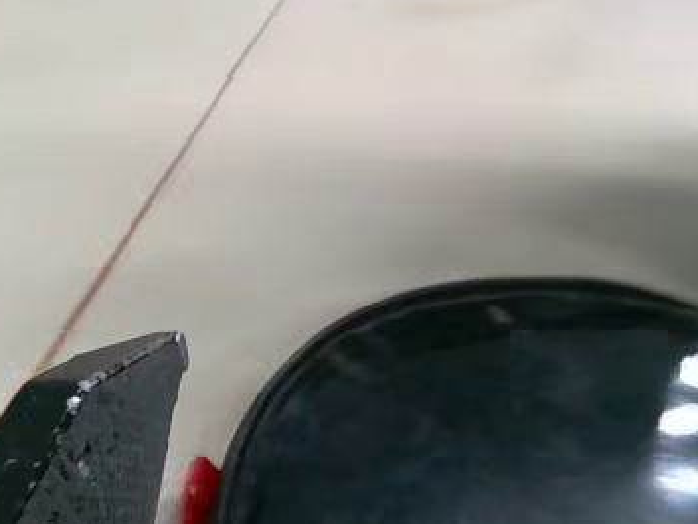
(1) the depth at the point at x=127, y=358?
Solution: 87 millimeters
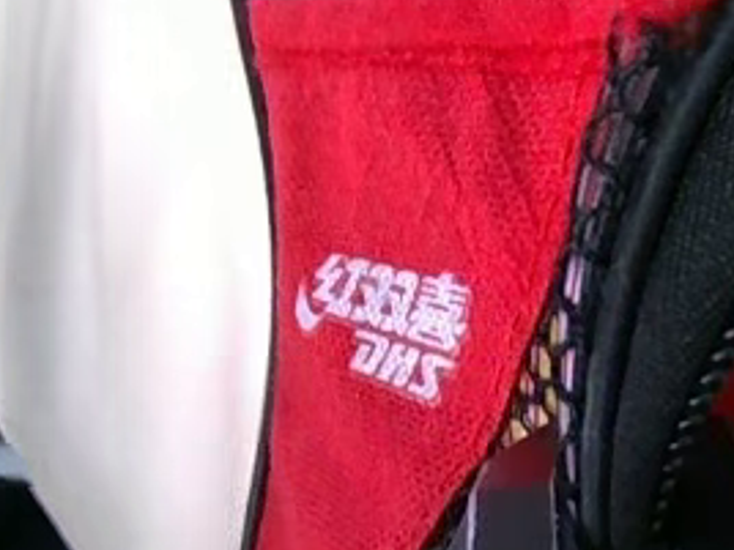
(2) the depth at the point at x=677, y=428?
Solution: 67 millimeters
